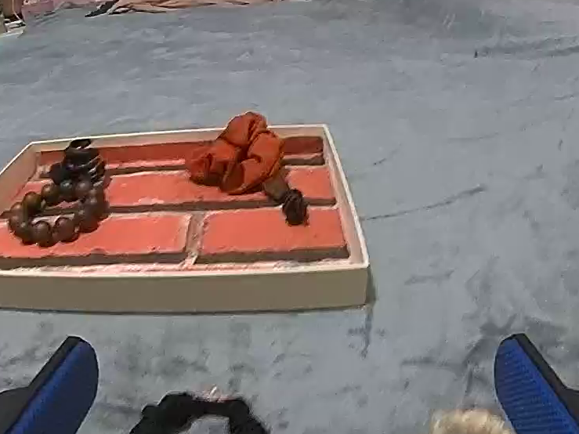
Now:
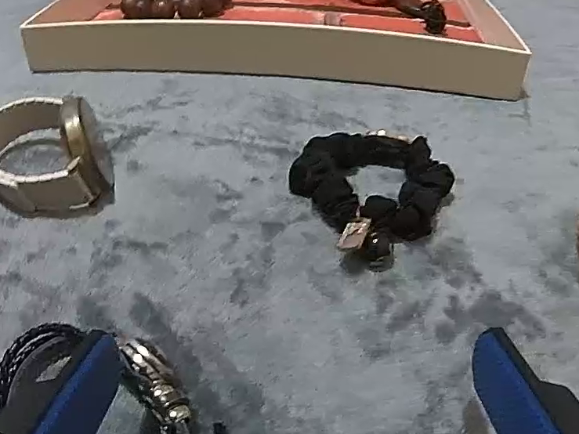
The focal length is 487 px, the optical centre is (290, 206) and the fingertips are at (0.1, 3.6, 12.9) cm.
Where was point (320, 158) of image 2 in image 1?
[148, 433]
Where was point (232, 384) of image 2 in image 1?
out of view
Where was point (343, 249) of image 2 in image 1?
out of view
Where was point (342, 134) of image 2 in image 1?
[174, 394]
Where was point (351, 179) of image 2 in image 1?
out of view
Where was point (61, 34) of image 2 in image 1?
out of view
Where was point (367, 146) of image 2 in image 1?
[195, 407]
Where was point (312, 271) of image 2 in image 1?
out of view
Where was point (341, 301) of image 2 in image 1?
out of view
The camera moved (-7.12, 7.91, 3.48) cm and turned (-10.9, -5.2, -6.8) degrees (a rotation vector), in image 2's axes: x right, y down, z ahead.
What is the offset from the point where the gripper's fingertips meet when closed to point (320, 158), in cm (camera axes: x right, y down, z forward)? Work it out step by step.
Same point in image 1: (148, 433)
Lens distortion: too large to triangulate
Depth by eye ≈ 20.2 cm
Right of the camera = (x - centre x) * depth / focal length = (320 - 290) * 20.2 / 487 = 1.2 cm
Down from the camera = (y - centre y) * depth / focal length = (158 - 206) * 20.2 / 487 = -2.0 cm
Offset = (right, down, depth) - fingertips = (1.2, -2.0, 20.2) - (0.1, 3.6, 12.9) = (1.1, -5.6, 7.3) cm
If I closed now, would that point be between the fingertips? no
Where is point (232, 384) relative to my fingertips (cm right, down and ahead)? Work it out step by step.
Same point in image 1: out of view, so can't triangulate
Depth by eye ≈ 14.4 cm
Right of the camera ≈ -1.8 cm
Down from the camera ≈ 5.6 cm
Offset = (right, down, depth) - fingertips = (-1.8, 5.6, 14.4) - (0.1, 3.6, 12.9) = (-1.9, 2.0, 1.5) cm
If I closed now, would that point be between the fingertips? no
